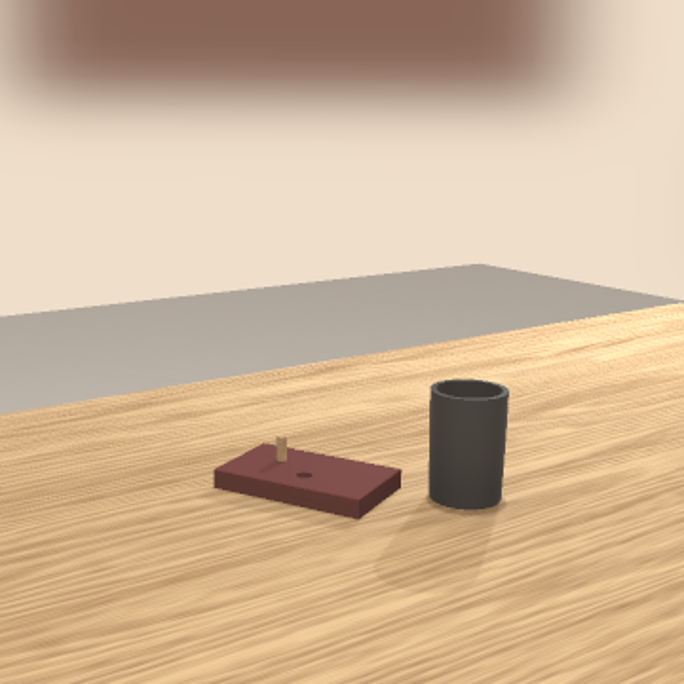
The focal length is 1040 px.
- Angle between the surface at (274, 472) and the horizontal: 2 deg
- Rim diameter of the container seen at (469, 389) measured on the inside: 3.2 cm
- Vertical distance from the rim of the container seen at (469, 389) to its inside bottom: 4.9 cm
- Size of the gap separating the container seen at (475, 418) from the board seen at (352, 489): 1.5 cm
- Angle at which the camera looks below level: 13 deg
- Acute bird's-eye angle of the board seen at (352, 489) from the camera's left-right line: 27 deg
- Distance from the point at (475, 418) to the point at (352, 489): 6.8 cm
